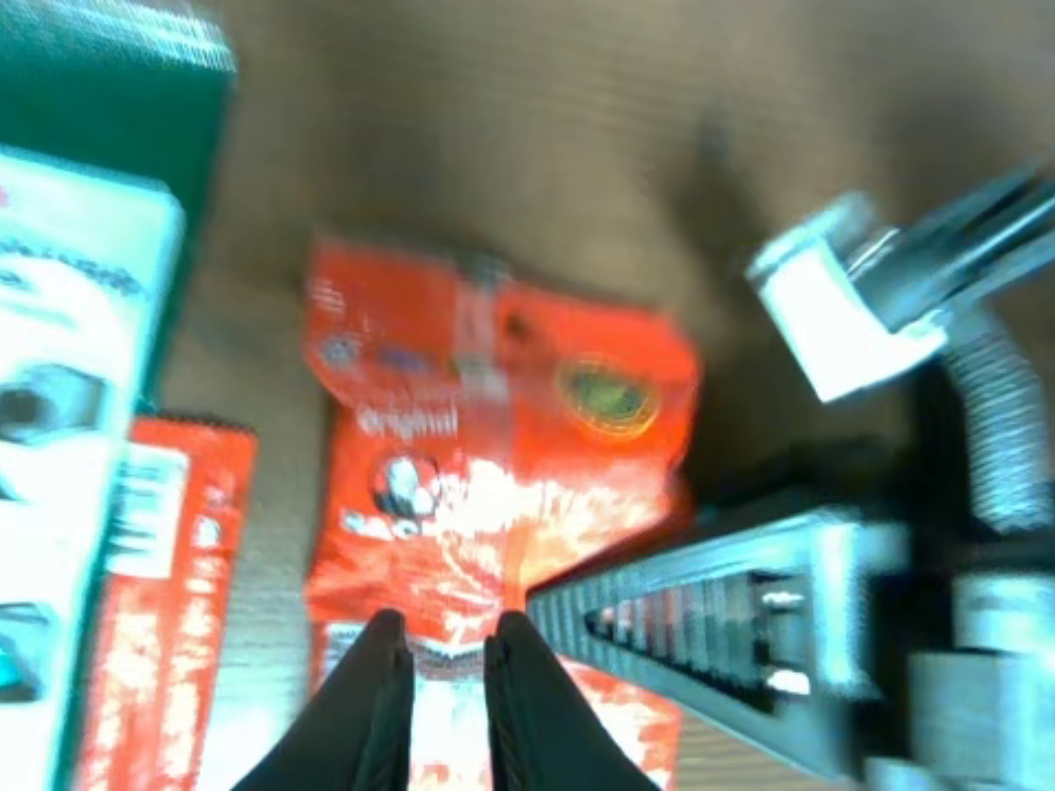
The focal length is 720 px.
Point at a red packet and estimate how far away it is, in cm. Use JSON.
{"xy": [185, 469], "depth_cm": 18.9}
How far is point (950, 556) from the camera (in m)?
0.142
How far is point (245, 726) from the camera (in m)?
0.194
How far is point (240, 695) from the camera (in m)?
0.195
